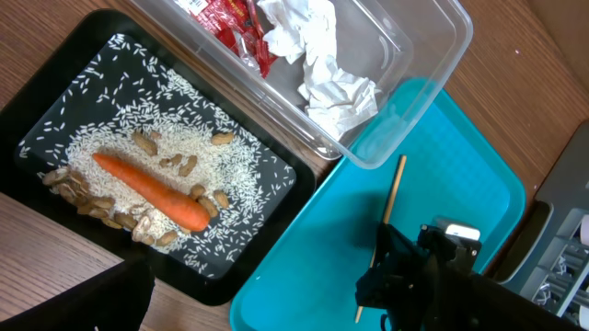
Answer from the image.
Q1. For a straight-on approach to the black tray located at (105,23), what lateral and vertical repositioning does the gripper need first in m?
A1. 0.181 to the left, then 0.071 up

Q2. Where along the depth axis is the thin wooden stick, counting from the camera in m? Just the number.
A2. 0.404

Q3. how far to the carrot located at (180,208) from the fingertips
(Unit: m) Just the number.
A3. 0.242

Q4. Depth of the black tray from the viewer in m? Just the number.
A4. 0.282

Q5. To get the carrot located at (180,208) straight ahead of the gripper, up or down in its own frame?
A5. down

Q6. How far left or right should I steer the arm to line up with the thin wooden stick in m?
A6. 0.146 to the right

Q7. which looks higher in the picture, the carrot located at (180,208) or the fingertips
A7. the carrot located at (180,208)

